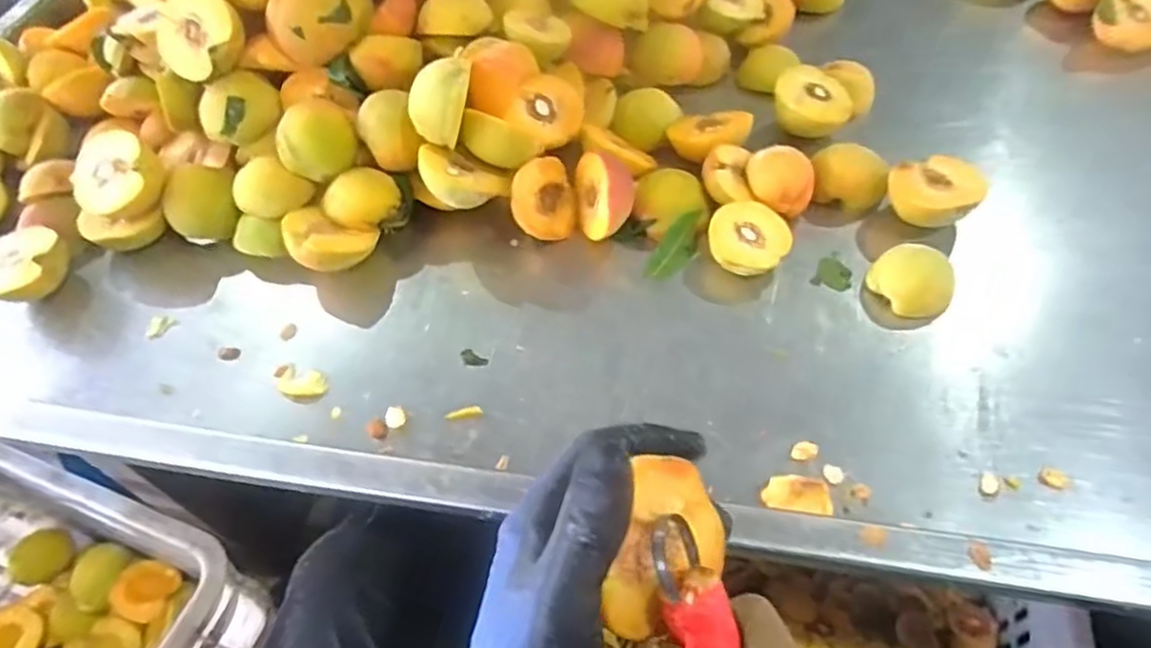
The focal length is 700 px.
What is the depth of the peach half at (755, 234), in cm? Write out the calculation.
Edge pixels: (706, 238), (793, 238)
Physical size ≈ 6.1 cm
Size in pixels = 793 - 706 = 87 px
Distance from the camera = focal length · physical size / size in pixels = 700 · 6.1 / 87 = 49.1 cm
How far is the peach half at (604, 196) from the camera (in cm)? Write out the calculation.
Edge pixels: (599, 151), (599, 241)
Physical size ≈ 6.6 cm
Size in pixels = 241 - 151 = 90 px
Distance from the camera = focal length · physical size / size in pixels = 700 · 6.6 / 90 = 51.3 cm
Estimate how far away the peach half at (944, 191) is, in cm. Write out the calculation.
Edge pixels: (887, 190), (988, 190)
Physical size ≈ 7.3 cm
Size in pixels = 988 - 887 = 101 px
Distance from the camera = focal length · physical size / size in pixels = 700 · 7.3 / 101 = 50.6 cm
